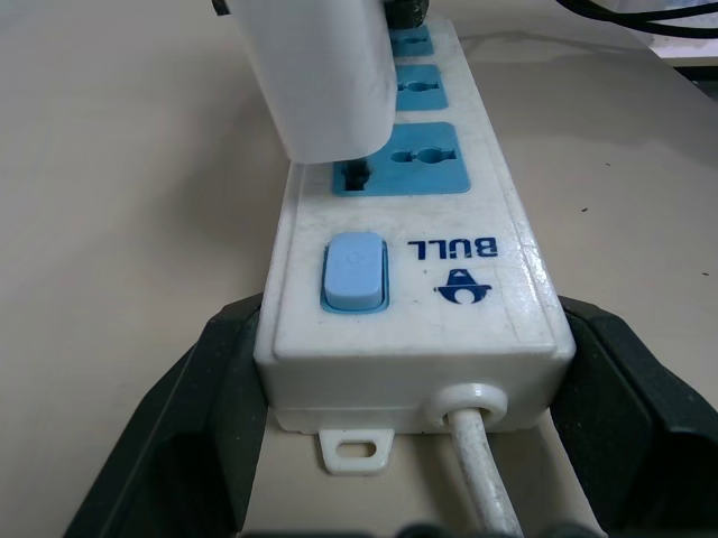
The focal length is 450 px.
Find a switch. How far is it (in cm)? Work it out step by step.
Position in the image: (355, 252)
Endpoints: (324, 271), (383, 271)
Span in pixels = 383 - 324 = 59 px
True span ≈ 1.1 cm
Depth = focal length * true span / span in pixels = 450 * 1.1 / 59 = 8.4 cm
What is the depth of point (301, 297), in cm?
8.4
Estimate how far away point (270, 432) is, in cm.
9.9
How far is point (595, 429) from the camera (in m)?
0.072
